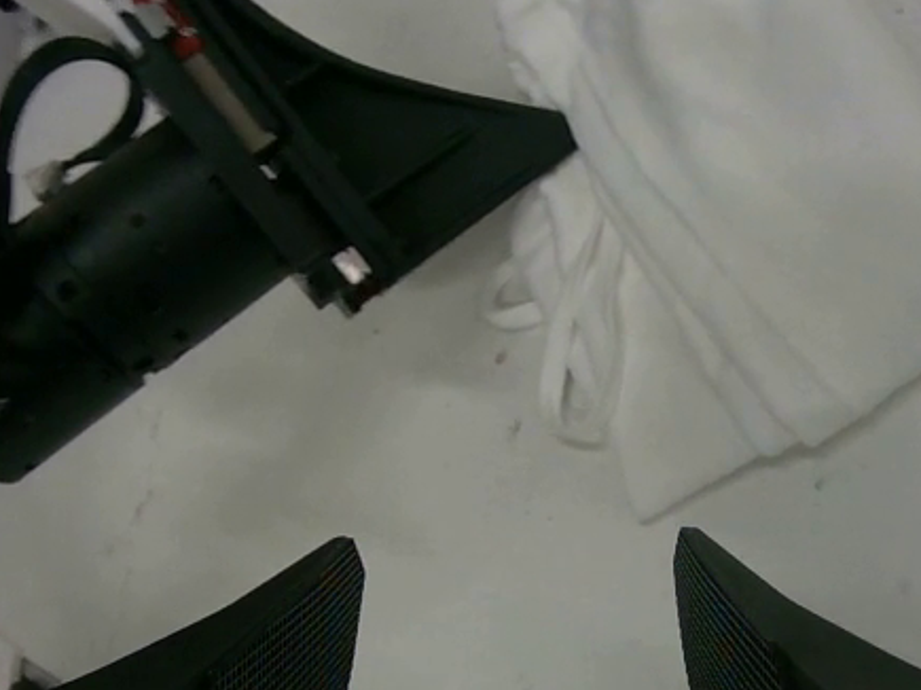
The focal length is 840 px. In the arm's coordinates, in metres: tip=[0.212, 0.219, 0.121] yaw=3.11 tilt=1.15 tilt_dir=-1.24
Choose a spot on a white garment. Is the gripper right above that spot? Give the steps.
White garment: pixel (797, 225)
Going straight down, the gripper lands at: (770, 554)
Offset right in the image ≈ 0.016 m
Offset up in the image ≈ 0.090 m
Image right, in the arm's axes = (cos(yaw), sin(yaw)) = (cos(3.11), sin(3.11)) = (-1.000, 0.032)
Image up, in the arm's axes = (-sin(yaw), cos(yaw)) = (-0.032, -1.000)
Move = offset right × image right + offset up × image up = 0.016 × (-1.000, 0.032) + 0.090 × (-0.032, -1.000) = (-0.019, -0.089) m
Goal = tip + move = (0.212, 0.219) + (-0.019, -0.089) = (0.193, 0.130) m
Distance to move = √((-0.019)² + (-0.089)²) = 0.091 m
Lined up (within 0.02 m)? 0.091 ≥ 0.02, so no
